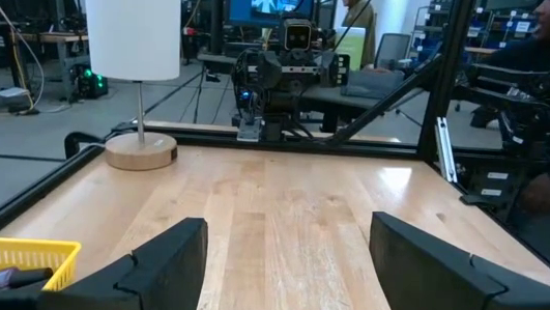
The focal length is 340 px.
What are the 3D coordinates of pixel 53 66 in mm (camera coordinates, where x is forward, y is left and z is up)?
(3878, 2656, 1056)

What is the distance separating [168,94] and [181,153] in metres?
3.431

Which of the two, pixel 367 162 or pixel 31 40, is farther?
pixel 31 40

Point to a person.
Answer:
(546, 56)

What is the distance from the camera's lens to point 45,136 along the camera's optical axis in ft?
9.359

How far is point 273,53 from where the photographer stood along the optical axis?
585 millimetres

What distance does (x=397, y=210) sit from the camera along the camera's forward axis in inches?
22.12

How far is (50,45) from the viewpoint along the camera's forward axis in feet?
12.487

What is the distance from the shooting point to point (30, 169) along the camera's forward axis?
89.18 inches

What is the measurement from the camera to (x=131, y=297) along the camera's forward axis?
0.180 feet

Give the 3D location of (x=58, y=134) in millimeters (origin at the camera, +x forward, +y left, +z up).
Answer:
(2934, 1970, 189)

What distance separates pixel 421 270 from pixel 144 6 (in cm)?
57.8

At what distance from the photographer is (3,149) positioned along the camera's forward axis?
8.260 ft

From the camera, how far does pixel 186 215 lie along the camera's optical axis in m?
0.490

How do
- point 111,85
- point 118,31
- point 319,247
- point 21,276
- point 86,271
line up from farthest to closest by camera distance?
1. point 111,85
2. point 118,31
3. point 319,247
4. point 86,271
5. point 21,276

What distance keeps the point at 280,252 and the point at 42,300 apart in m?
0.412

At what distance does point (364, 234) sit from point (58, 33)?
4.456 meters
